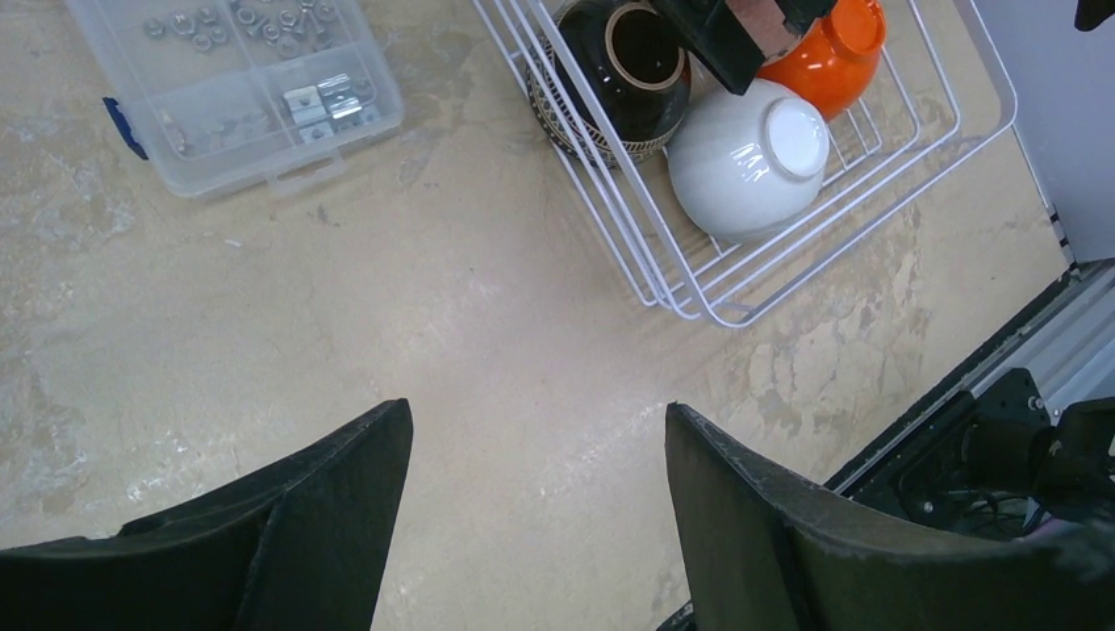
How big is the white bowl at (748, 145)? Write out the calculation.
Actual size ≈ 10.4 cm
Edges: (688, 213), (808, 103)
Size in the image = √((808 − 688)² + (213 − 103)²) = 163 px
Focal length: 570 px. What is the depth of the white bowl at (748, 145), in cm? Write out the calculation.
Depth = focal length × actual size ÷ size in the image = 570 × 10.4 ÷ 163 = 36.4 cm
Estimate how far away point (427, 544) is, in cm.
36.6
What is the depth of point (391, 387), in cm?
36.3
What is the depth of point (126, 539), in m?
0.07
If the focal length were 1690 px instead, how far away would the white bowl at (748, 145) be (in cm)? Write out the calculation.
Depth = focal length × actual size ÷ size in the image = 1690 × 10.4 ÷ 163 = 107.8 cm
